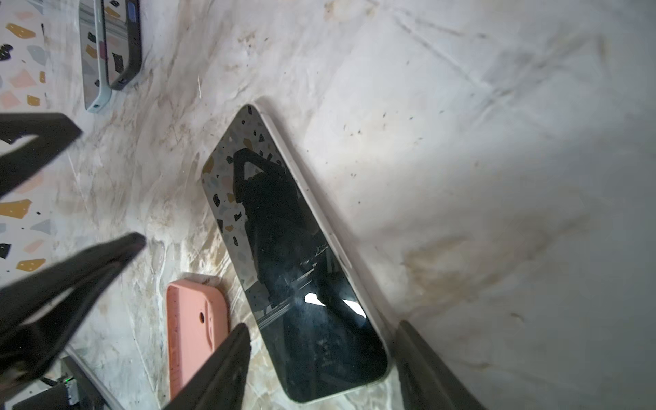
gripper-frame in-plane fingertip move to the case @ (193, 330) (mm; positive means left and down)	103, 82
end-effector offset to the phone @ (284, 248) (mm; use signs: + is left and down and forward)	20, -13, 37
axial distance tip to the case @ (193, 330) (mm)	62
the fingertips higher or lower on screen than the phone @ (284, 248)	lower
